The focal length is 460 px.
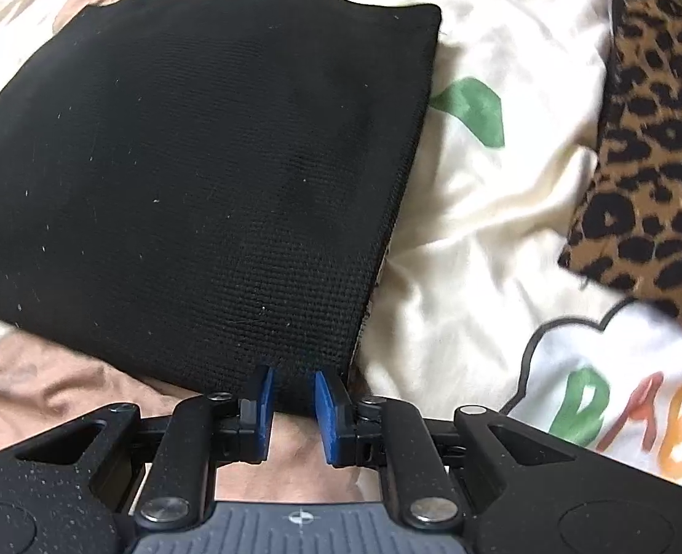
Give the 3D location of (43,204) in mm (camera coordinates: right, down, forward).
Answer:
(-165, -41, 215)

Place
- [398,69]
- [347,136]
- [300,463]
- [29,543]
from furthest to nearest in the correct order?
1. [398,69]
2. [347,136]
3. [300,463]
4. [29,543]

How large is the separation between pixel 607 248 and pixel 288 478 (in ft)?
0.560

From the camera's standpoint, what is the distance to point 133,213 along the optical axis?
0.678 feet

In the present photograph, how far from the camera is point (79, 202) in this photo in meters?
0.213

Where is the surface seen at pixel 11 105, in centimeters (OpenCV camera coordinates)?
(-24.6, -13.1, 26.4)

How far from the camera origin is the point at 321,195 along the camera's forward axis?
0.197 metres

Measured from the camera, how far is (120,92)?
0.239m

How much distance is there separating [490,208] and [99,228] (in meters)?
0.193

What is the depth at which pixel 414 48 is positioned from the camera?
0.245 meters

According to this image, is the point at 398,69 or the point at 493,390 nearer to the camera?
the point at 493,390

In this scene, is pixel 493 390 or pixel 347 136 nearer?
pixel 493 390

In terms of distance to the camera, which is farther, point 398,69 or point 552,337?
point 398,69

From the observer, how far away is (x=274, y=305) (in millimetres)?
179

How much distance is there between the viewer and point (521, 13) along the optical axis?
28.8 centimetres

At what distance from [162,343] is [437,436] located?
135mm

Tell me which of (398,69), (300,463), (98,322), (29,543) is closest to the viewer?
(29,543)

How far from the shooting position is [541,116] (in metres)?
0.239

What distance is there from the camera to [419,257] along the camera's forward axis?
199mm

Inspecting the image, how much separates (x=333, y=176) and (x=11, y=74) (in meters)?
0.378

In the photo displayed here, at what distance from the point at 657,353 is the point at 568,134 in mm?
126

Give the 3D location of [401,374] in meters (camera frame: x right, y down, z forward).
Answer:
(0.024, 0.038, 0.177)

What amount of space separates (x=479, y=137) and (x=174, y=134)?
0.539 ft
